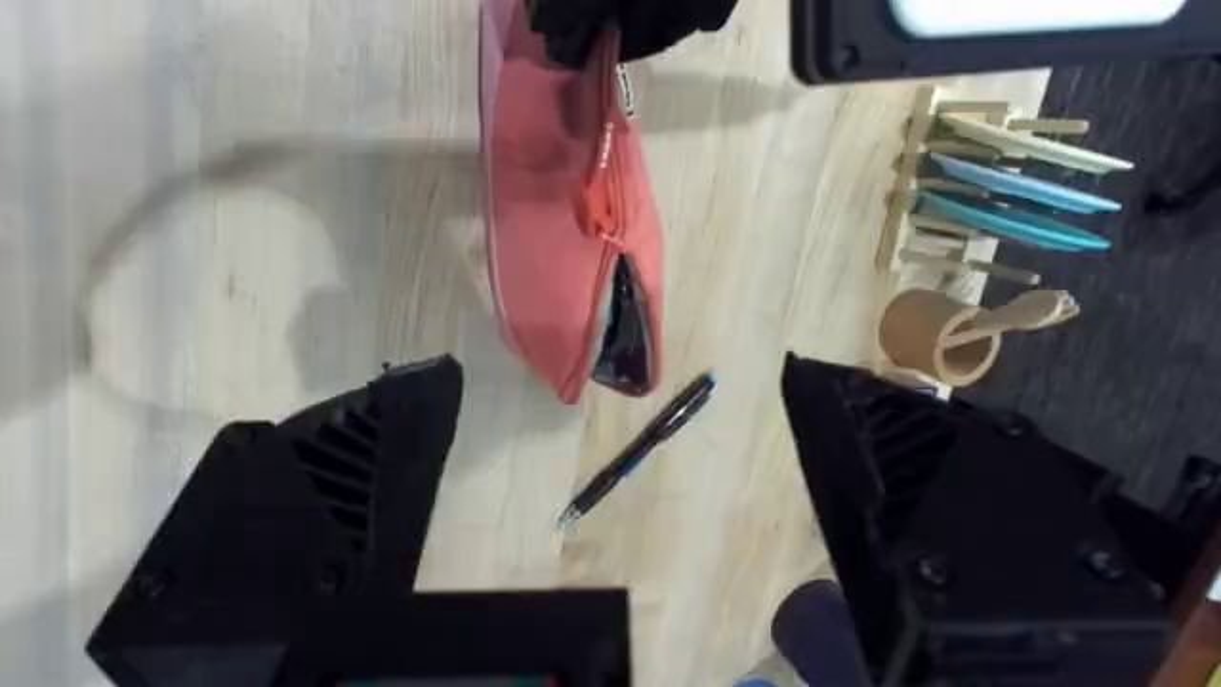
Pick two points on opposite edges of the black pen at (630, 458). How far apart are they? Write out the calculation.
Real size ≈ 14.8 cm
Edges: (562, 527), (715, 375)
Size in the image = sqrt((715 - 562)^2 + (527 - 375)^2) = 216 px
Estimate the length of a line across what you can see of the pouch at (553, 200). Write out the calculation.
Real size ≈ 9.2 cm
Edges: (484, 204), (652, 195)
Size in the image = sqrt((652 - 484)^2 + (204 - 195)^2) = 168 px
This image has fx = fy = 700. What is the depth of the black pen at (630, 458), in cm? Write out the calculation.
Distance = focal length * real size / size in the image = 700 * 14.8 / 216 = 48.0 cm
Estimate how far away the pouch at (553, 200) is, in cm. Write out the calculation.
Distance = focal length * real size / size in the image = 700 * 9.2 / 168 = 38.3 cm
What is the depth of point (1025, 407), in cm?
189.1
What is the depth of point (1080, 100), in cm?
165.8
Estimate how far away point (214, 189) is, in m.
0.354
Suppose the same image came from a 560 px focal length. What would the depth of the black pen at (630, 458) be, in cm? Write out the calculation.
Distance = focal length * real size / size in the image = 560 * 14.8 / 216 = 38.4 cm
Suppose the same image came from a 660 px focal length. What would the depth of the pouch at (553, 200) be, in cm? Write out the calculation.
Distance = focal length * real size / size in the image = 660 * 9.2 / 168 = 36.1 cm
